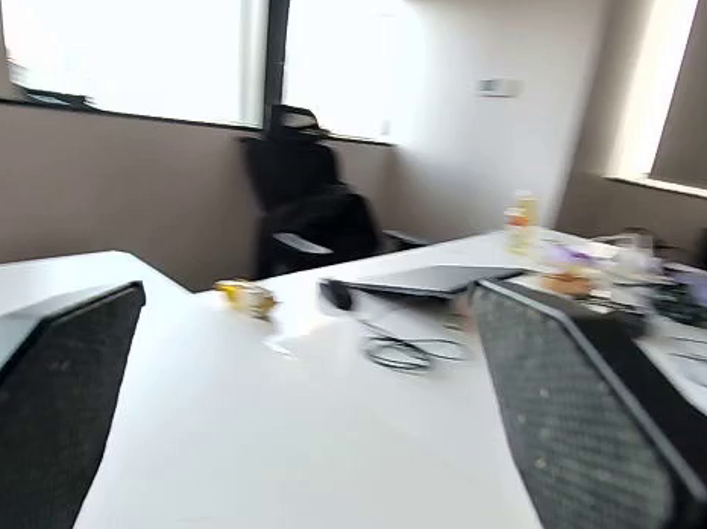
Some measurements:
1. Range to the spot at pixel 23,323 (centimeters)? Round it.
7 centimeters.
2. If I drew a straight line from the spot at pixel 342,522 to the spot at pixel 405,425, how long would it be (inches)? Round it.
7 inches.
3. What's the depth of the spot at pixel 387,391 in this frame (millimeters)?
608 millimeters.
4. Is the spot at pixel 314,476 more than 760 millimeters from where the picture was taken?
No.
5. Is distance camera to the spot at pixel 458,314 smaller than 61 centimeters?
No.
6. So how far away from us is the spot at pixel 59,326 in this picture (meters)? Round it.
0.07 meters.
